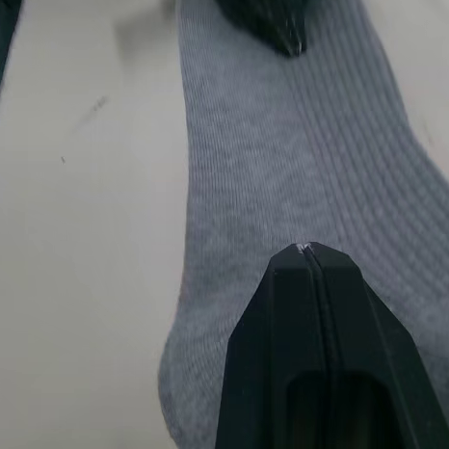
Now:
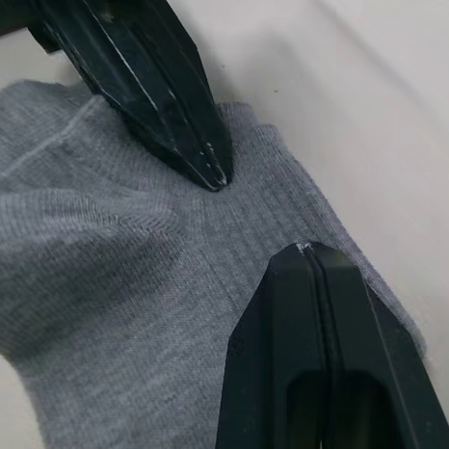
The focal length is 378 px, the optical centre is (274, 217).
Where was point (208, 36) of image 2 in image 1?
out of view
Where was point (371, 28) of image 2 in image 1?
out of view
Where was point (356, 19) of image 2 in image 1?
out of view
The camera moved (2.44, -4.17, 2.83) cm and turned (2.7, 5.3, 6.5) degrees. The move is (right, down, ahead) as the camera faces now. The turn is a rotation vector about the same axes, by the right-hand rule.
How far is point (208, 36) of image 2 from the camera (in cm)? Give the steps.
In image 1: out of view, so can't triangulate
Depth by eye ≈ 18.5 cm
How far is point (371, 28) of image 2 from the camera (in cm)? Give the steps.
In image 1: out of view, so can't triangulate
Depth by eye ≈ 18.7 cm
